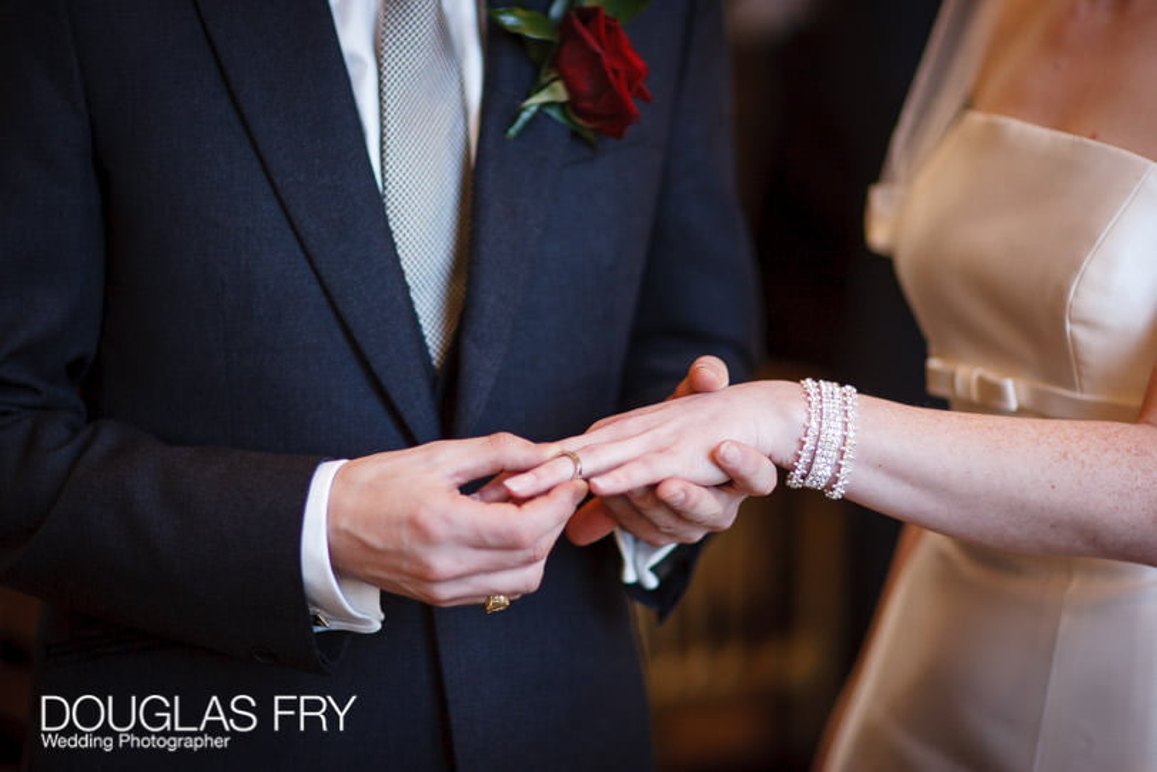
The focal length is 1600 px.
How long is the rhinestone bracelet at (826, 438) from one end to the other? (Unit: cm) Leave out the unit. 6.0
what is distance of the dress belt to the camera
(Unit: cm) Leave out the unit. 98.7
Estimate how far from the lens the white shirt cuff at (323, 575) is. (Unit: cm) Leave out the unit. 83.9
